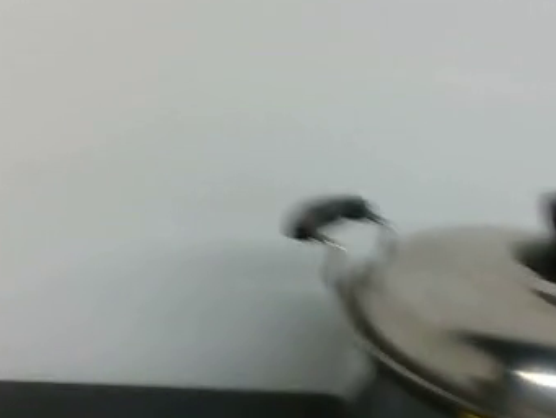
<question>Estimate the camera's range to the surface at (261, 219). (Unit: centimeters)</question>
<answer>Approximately 66.3 cm</answer>
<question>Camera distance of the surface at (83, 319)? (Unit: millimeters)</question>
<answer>Approximately 665 mm</answer>
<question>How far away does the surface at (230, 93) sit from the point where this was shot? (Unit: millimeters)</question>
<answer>Approximately 631 mm</answer>
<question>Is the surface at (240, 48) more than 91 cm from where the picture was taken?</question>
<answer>No</answer>
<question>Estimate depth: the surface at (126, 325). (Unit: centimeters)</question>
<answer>Approximately 67.2 cm</answer>
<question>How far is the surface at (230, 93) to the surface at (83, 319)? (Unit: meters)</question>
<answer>Approximately 0.183 m</answer>
